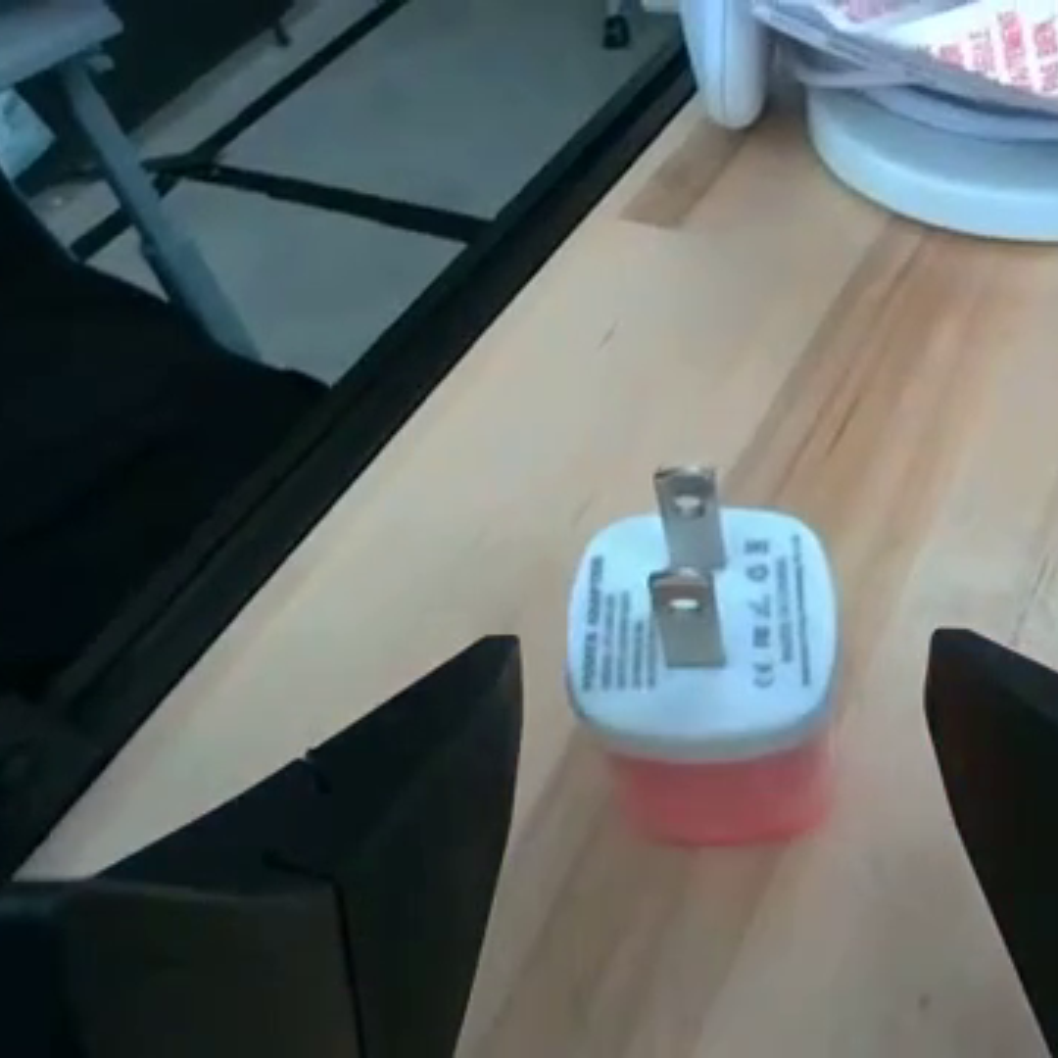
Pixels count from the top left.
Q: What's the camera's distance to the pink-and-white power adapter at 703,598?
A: 100mm
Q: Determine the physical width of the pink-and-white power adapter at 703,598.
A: 29mm
